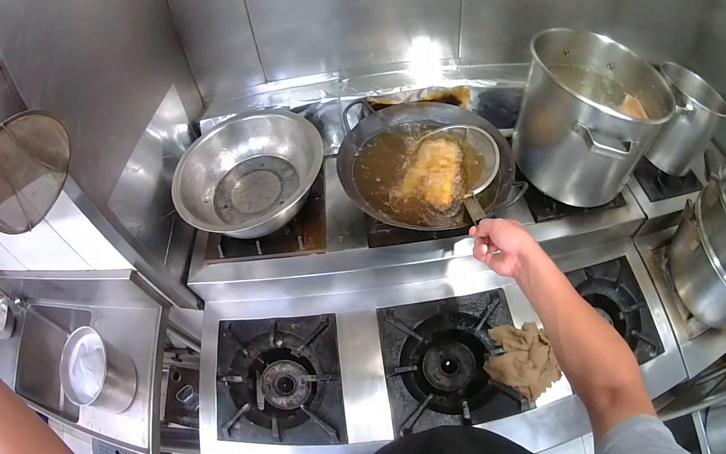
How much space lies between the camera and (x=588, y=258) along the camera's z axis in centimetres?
79.9

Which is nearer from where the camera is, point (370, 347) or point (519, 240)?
point (519, 240)

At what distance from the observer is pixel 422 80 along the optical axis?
86.9 cm

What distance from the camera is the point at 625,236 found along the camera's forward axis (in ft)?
2.628

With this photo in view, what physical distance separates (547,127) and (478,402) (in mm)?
619

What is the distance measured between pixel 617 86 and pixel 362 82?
71.4 cm

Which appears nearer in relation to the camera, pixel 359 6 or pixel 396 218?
pixel 396 218

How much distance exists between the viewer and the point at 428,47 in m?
0.858

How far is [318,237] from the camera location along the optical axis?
30.70 inches

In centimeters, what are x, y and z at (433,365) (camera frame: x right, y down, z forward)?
(16.0, 33.0, 76.0)

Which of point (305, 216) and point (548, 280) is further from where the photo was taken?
point (305, 216)

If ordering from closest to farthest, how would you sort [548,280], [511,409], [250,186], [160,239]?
[548,280]
[511,409]
[160,239]
[250,186]

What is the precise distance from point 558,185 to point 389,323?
52.3 cm

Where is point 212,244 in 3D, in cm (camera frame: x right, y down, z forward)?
(-36.4, 4.9, 77.6)

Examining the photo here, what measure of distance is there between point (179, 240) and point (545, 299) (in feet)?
2.587

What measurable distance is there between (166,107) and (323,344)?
0.687 metres

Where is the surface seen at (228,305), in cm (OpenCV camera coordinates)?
(-37.9, 22.3, 90.0)

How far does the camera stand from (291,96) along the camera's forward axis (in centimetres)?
89.0

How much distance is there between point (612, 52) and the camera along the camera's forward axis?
0.592 metres

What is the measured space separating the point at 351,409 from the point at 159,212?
0.607m

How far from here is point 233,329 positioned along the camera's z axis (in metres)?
0.787

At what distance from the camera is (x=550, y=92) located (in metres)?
0.594

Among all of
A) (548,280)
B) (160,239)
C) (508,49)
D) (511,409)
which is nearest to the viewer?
(548,280)
